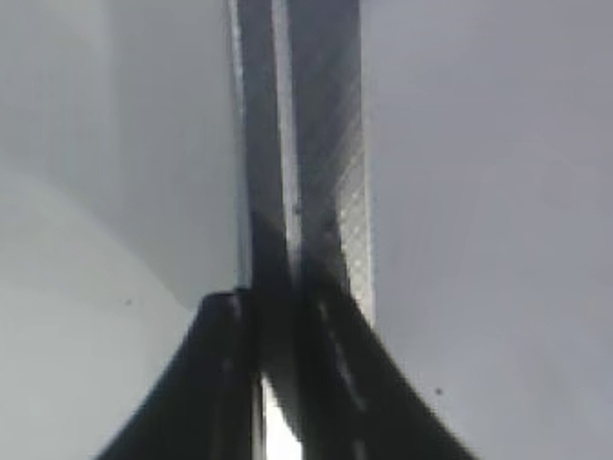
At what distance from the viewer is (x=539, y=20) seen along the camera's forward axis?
0.400ft

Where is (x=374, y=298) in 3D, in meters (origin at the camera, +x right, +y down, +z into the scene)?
(0.010, 0.010, 0.135)

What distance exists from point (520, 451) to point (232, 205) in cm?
6.4

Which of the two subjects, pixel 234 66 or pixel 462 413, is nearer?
pixel 234 66

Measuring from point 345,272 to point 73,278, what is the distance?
40 millimetres

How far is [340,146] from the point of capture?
0.372 ft

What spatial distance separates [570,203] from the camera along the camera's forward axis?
0.134m

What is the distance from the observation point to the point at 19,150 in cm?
12.1

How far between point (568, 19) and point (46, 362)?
0.293 ft

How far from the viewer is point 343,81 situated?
11.0 cm

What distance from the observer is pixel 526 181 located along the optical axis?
0.132 m

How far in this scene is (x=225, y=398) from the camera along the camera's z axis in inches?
3.59

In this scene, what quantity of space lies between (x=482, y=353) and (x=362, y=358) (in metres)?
0.047

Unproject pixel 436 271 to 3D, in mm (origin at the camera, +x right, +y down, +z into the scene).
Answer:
(19, 6, 135)

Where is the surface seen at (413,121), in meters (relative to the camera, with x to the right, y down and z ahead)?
(0.015, -0.015, 0.125)

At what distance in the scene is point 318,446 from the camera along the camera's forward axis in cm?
9.8

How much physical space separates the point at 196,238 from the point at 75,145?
21mm

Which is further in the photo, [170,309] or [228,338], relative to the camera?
[170,309]

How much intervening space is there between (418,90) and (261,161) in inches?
1.01

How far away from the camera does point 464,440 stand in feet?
0.485
